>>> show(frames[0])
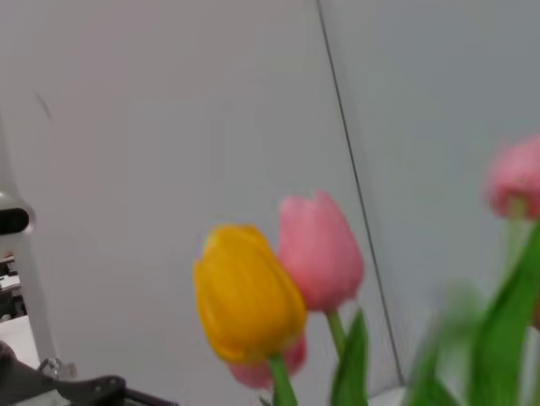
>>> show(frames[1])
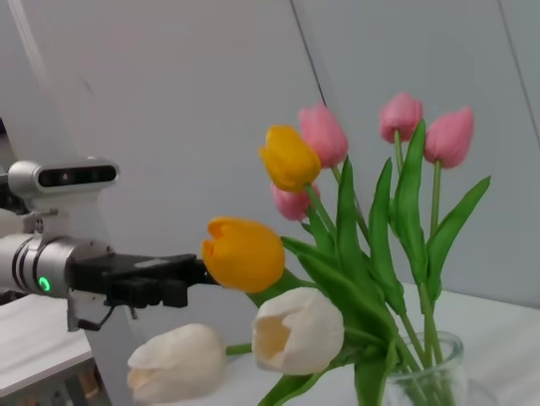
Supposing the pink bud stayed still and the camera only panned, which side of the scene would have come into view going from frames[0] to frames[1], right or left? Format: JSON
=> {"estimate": "left"}
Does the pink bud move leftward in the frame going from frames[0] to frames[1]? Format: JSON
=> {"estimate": "no"}
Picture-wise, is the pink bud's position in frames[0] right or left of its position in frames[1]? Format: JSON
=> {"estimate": "left"}
